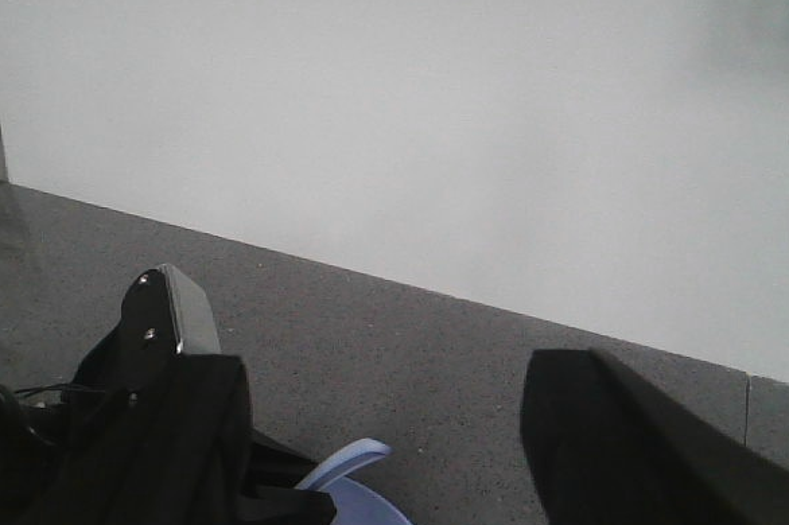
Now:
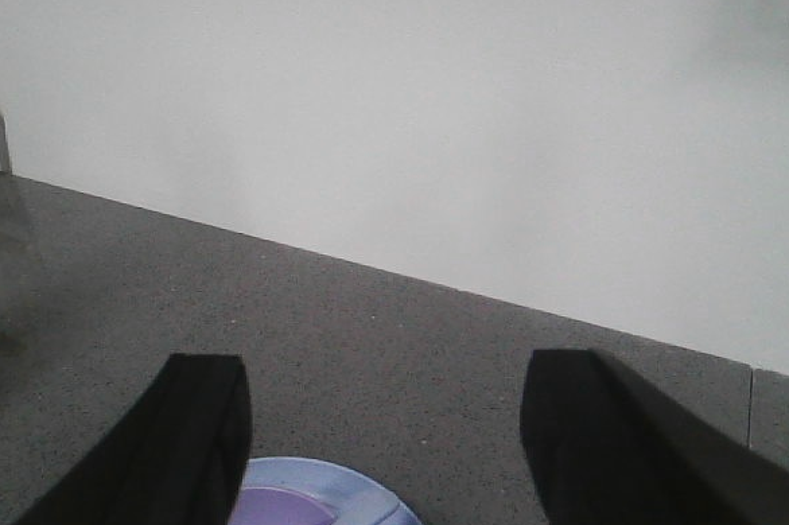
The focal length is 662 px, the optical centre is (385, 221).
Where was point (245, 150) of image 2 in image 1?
[242, 158]
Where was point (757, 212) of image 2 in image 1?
[752, 218]
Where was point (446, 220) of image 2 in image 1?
[443, 227]
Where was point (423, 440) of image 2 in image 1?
[420, 449]
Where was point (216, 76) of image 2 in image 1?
[213, 84]
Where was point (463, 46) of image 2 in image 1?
[459, 54]
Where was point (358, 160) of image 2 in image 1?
[355, 168]
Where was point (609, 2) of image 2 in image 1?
[603, 10]
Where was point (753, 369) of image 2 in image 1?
[749, 376]
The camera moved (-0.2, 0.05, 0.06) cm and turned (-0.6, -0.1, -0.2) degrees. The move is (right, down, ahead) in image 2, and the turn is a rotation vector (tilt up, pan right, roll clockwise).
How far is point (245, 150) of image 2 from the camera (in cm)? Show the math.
Match in image 1: (242, 158)
Lens distortion: small
With the camera's turn undone = (242, 158) rotated by (0.6, 0.1, 0.2) degrees = (243, 151)
Disparity in x = 243 - 245 = -2 px, too small to triangulate
Estimated depth ≈ 76.9 cm
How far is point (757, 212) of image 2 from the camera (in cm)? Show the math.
Match in image 1: (752, 218)
Lens distortion: small
With the camera's turn undone = (752, 218) rotated by (0.6, 0.1, 0.2) degrees = (754, 212)
Disparity in x = 754 - 757 = -3 px, too small to triangulate
Estimated depth ≈ 53.8 cm
